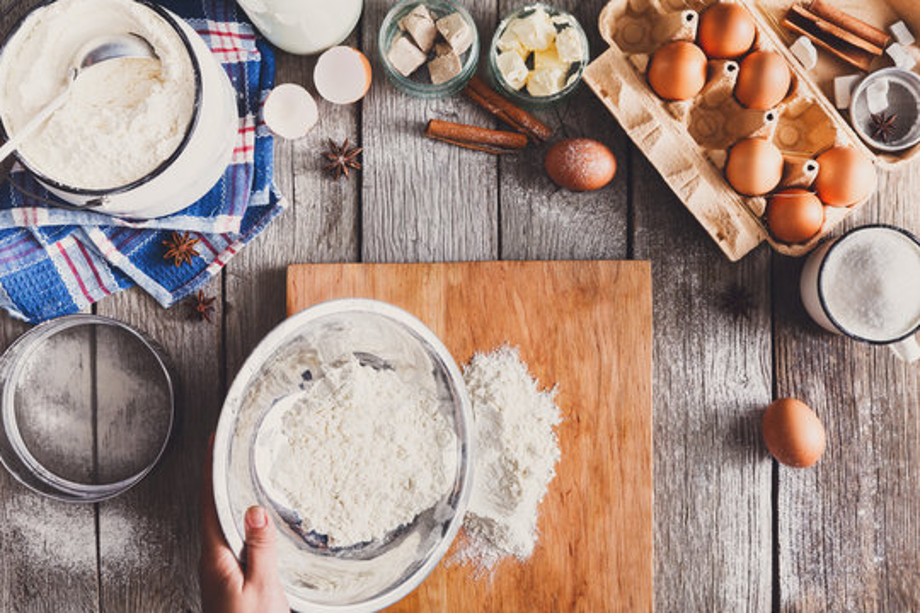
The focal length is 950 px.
The cinnamon stick located at (476, 137) is how far from the camera (mm)? Return JSON.
Answer:
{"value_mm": 744}
what is distance of the brown egg located at (793, 433) to the camera
(in mm) Return JSON.
Answer:
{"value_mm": 720}
Depth of the cracked eggshell located at (290, 111) from the viewer (mm)? Return JSON.
Answer:
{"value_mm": 749}
please estimate depth for the white eggshell half located at (343, 75)
(in mm) Return JSON.
Answer:
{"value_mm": 745}
Give the depth of the surface at (881, 438) relative to the camera. (in mm) Return JSON.
Answer:
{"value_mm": 762}
If I'm looking through this camera, how far away is the surface at (84, 445) (mm)? Return JSON.
Answer:
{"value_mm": 758}
At what distance from the camera does the surface at (540, 74) appear (mm)? Return JSON.
Answer:
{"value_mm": 726}
